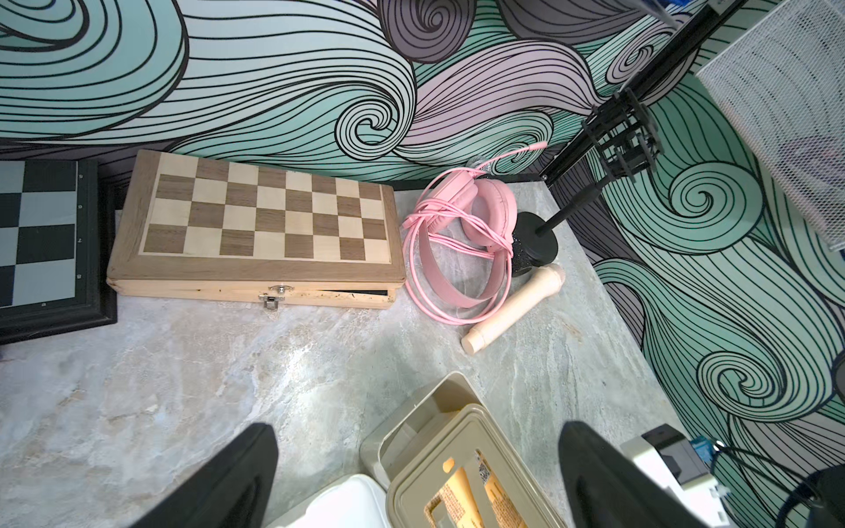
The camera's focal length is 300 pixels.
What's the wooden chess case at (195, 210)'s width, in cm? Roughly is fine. 15 cm
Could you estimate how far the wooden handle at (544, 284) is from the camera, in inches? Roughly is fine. 19 in
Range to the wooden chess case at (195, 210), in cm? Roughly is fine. 31 cm
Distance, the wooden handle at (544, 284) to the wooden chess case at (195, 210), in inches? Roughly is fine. 19 in
